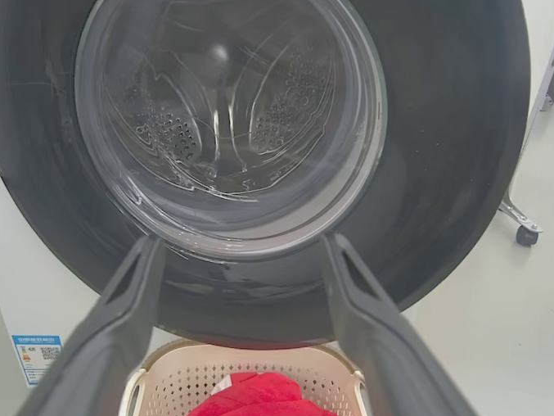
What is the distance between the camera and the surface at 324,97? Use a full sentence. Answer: The camera is separated from the surface at 324,97 by 42.6 cm.
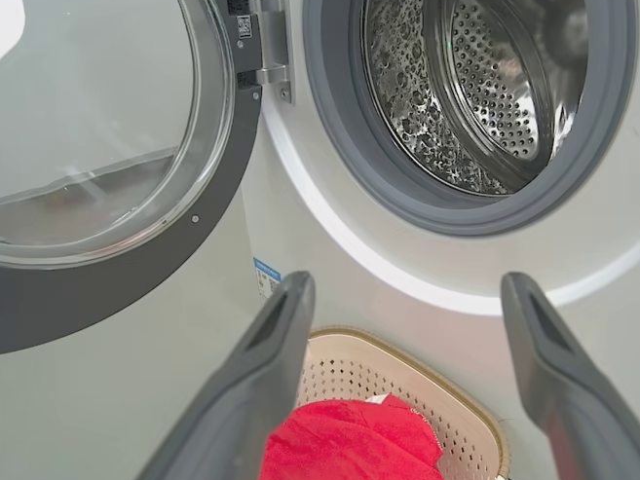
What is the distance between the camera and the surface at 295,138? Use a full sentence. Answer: The camera is separated from the surface at 295,138 by 56.0 cm.
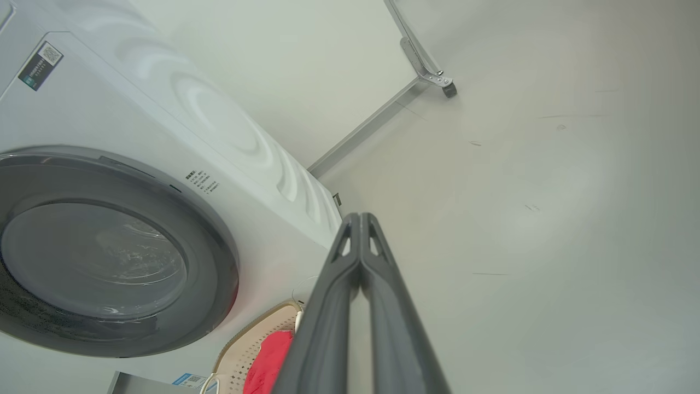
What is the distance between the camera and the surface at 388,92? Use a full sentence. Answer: The camera is separated from the surface at 388,92 by 99.9 cm.
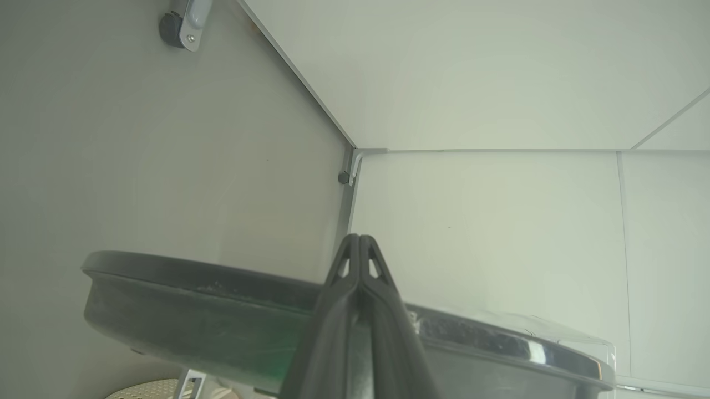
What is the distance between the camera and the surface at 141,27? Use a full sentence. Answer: The camera is separated from the surface at 141,27 by 50.1 cm.
